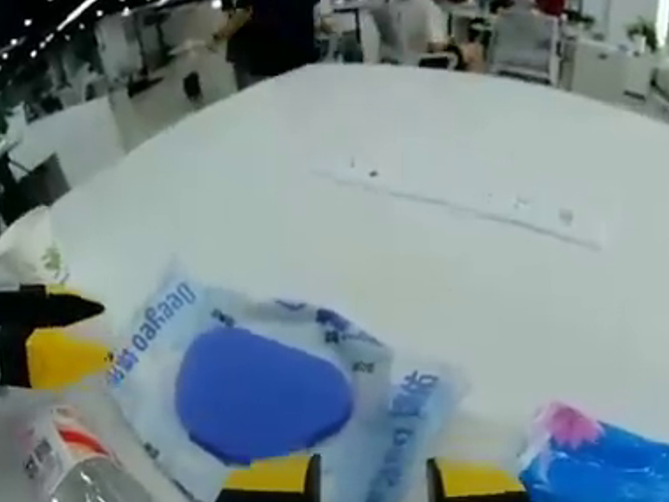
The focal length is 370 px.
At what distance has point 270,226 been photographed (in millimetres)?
332

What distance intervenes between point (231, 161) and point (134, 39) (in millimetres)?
5656

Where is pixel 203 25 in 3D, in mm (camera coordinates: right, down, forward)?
(-1915, -3233, 4384)

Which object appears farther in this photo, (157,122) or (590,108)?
(157,122)

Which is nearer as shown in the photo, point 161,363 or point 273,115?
point 161,363

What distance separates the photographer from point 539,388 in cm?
17.4

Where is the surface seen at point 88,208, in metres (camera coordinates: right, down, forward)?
(-0.353, -0.070, 0.450)

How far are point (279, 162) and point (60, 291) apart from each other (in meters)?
0.29

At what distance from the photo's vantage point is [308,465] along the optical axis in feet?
0.29

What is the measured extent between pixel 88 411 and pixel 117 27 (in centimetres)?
595.8

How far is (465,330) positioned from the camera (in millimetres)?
215

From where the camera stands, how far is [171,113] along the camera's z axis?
3963 millimetres

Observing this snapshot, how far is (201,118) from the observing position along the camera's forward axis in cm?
68.8

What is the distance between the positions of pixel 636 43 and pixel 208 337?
3278 millimetres

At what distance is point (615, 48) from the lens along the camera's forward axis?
73.68 inches

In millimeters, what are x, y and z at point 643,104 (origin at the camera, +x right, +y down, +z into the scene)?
(2206, -1180, 1893)

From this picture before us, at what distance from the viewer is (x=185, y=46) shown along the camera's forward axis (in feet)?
14.75

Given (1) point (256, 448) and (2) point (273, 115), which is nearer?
(1) point (256, 448)

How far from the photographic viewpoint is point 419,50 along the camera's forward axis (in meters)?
2.11

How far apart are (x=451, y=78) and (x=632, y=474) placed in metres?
0.81

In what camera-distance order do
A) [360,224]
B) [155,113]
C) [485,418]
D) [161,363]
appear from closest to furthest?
[485,418], [161,363], [360,224], [155,113]

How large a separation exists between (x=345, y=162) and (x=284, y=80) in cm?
58.3

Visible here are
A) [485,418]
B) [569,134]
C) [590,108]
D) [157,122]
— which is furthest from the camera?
[157,122]
